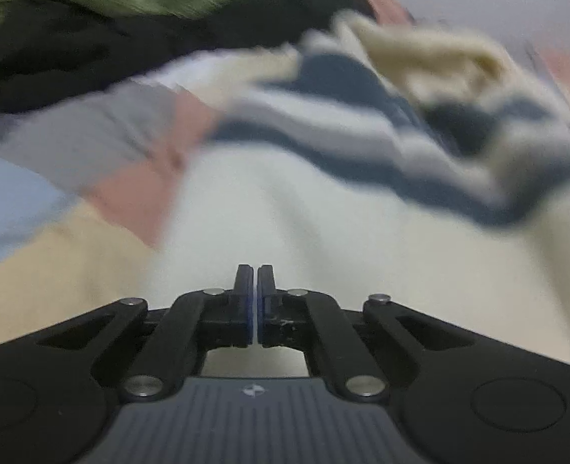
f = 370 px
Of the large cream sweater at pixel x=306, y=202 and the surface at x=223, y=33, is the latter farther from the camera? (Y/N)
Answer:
Y
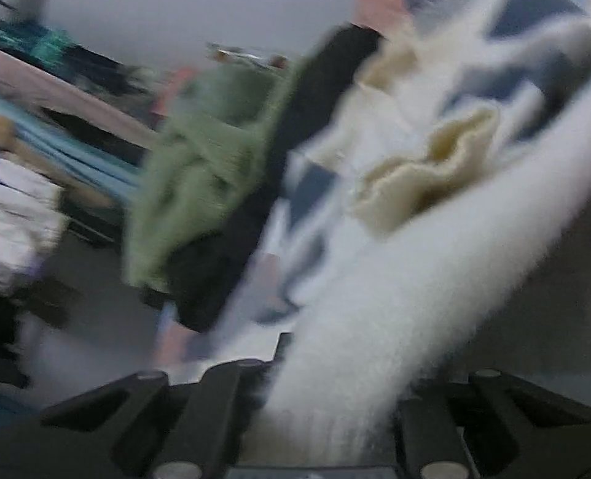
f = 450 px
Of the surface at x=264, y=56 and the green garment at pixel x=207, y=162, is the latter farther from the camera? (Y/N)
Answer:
N
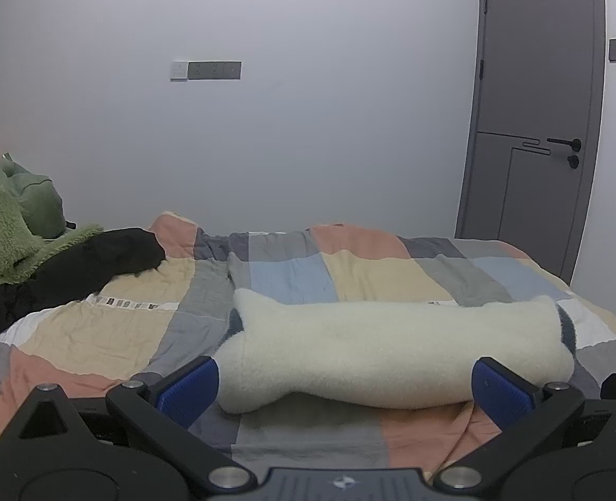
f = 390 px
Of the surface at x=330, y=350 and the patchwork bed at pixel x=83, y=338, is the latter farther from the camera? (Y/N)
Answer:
Y
